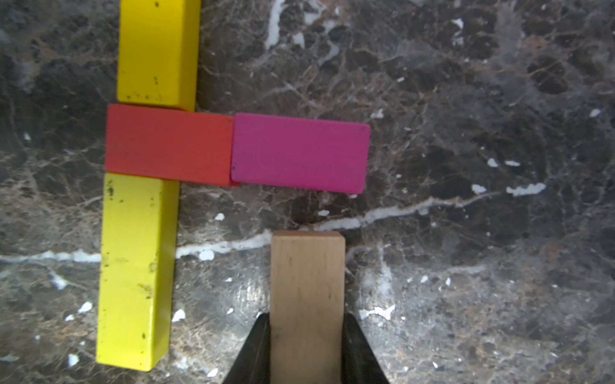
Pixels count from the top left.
Question: Guess the length of the red block @ (171, 144). (Unit: m) Reply in plain English.
Answer: Approximately 0.059 m.

Question: Sanity check: how long is the pink block @ (287, 151) really (m)? Reply in plain English.
Answer: I'd say 0.059 m.

Question: Depth reading at the pink block @ (287, 151) (m)? Reply in plain English.
Answer: I'd estimate 0.095 m.

